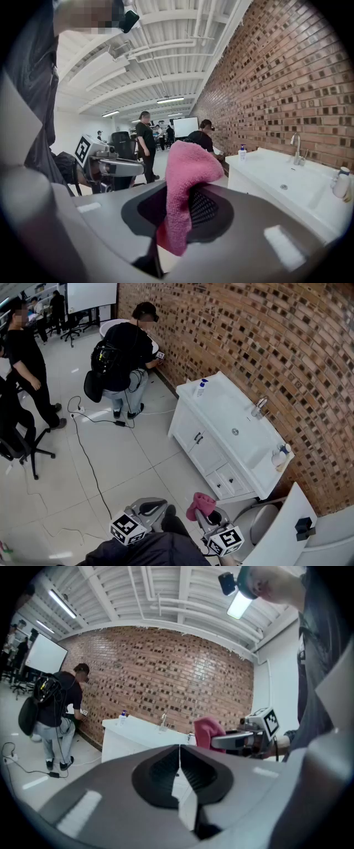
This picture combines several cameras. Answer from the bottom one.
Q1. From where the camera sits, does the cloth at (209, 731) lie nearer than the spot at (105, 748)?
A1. yes

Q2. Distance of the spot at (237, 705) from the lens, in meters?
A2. 1.201 meters

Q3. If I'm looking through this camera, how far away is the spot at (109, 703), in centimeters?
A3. 110.3 centimeters

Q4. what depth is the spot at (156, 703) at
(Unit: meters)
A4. 1.137 meters

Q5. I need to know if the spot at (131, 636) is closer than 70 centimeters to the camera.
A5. no

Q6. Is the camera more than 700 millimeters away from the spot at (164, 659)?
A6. yes

